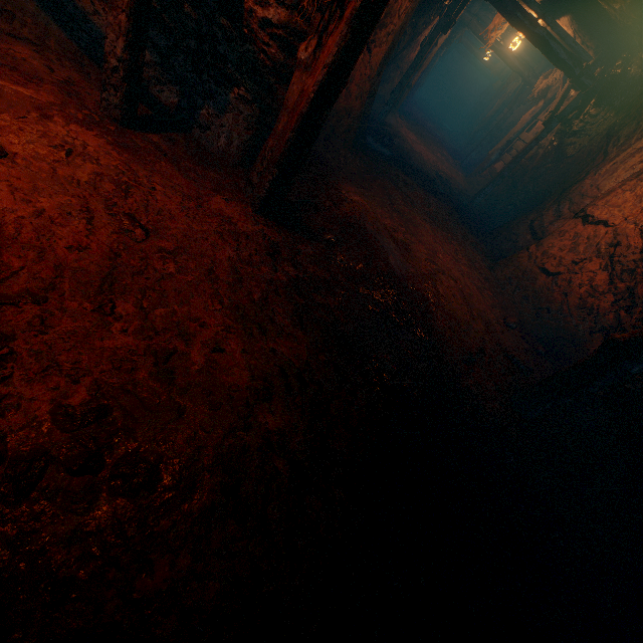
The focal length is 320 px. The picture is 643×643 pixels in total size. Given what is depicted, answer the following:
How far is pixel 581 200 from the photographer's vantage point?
670 cm

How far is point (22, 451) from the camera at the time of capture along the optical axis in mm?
1438

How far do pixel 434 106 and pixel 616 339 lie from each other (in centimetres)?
3110

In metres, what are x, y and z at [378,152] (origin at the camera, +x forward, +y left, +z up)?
(8.42, -1.49, 4.43)

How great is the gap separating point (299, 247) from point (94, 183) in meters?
1.87

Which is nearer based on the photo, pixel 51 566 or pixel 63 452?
pixel 51 566

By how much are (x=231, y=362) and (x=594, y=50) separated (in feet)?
40.8

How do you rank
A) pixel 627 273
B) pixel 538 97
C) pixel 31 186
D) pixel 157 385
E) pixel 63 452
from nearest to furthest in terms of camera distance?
pixel 63 452 → pixel 157 385 → pixel 31 186 → pixel 627 273 → pixel 538 97

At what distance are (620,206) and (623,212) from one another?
0.58 feet

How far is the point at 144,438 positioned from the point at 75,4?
14.5ft

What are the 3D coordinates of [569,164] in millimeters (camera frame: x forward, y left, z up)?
(8172, -6295, 3997)

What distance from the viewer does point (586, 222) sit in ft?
19.8

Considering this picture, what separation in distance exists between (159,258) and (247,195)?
4.45 feet

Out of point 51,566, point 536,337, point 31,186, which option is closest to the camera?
point 51,566

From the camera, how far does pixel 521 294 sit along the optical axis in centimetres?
643

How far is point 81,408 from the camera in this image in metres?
1.65

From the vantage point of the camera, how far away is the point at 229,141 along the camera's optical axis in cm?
383

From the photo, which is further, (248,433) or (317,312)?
(317,312)

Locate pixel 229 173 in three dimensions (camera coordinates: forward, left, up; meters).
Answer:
(3.69, 1.05, 1.70)

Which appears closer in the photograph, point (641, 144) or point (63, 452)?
point (63, 452)

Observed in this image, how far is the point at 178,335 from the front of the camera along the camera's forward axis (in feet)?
7.25

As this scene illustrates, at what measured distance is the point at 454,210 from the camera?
8.30m

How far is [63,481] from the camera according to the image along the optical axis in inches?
56.9
